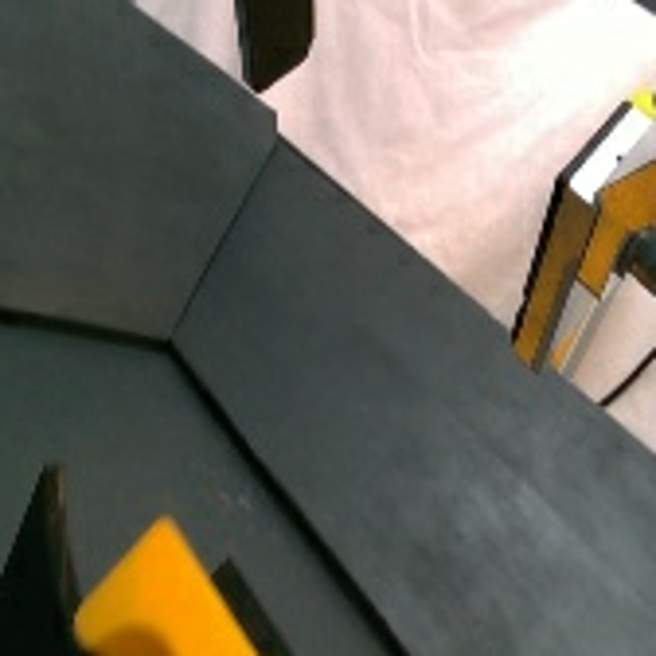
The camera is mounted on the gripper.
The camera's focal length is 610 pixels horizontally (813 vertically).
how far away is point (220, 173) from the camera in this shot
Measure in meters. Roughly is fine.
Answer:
Somewhere near 0.55 metres.
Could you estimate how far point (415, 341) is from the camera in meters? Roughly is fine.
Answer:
Looks like 0.47 metres.
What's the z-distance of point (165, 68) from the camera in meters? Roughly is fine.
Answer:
Close to 0.51 metres.
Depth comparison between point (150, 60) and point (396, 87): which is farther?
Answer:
Farther: point (396, 87)
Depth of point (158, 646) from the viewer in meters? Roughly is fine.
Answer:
The depth is 0.15 metres.
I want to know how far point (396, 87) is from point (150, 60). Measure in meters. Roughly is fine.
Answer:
The distance is about 0.32 metres.
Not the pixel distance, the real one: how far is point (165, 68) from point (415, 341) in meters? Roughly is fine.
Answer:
Straight line: 0.27 metres.
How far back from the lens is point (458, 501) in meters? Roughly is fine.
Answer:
It's about 0.39 metres away.
